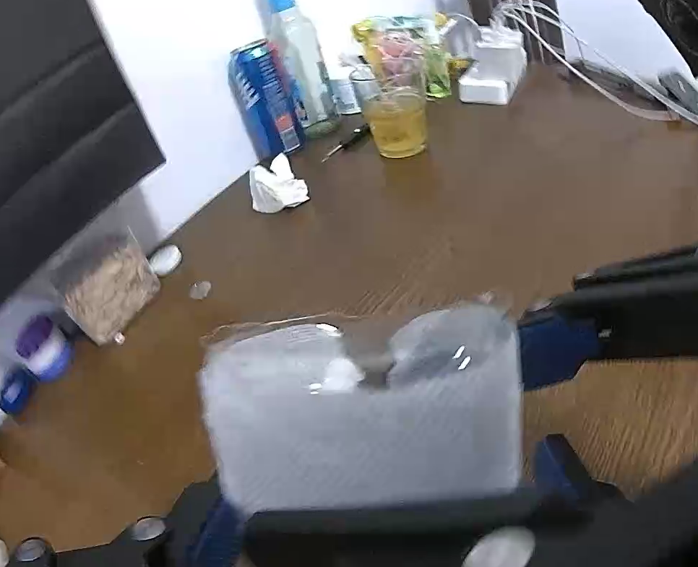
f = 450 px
Seen from the camera, the surface at (674, 315) lies at a depth of 8.0 centimeters.
Checking the blue can at (263, 95) against the surface at (105, 27), the farther from the camera turns out to be the blue can at (263, 95).
In camera coordinates, the surface at (183, 113) has a depth of 50.1 centimeters.
The surface at (519, 164) is at a depth of 44.0 centimeters.
The surface at (595, 148) lies at a distance from the blue can at (263, 95) of about 40.8 centimeters.
